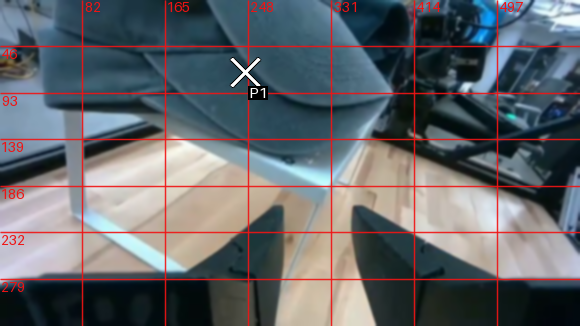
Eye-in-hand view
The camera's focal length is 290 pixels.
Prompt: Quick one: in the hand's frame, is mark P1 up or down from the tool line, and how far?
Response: Relative to where the jaws point in the wrist view, mark P1 is 4.8 centimetres up.

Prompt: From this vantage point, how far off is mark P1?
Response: Seen from the camera, mark P1 lies at a depth of 17.8 centimetres.

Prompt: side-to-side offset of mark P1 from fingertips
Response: Compared with the fingertips, mark P1 sits off to the side by 3.9 centimetres left.

